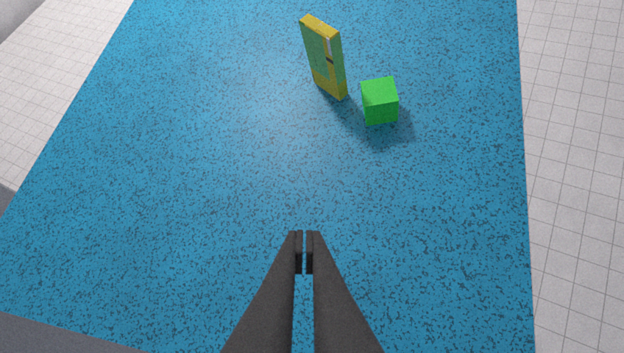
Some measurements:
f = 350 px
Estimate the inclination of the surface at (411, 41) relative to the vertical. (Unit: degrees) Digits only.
90
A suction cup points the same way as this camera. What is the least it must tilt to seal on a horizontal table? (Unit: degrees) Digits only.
29
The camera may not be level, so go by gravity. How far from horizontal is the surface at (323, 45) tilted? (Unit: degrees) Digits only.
90
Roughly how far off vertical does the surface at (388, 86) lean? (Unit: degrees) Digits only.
90
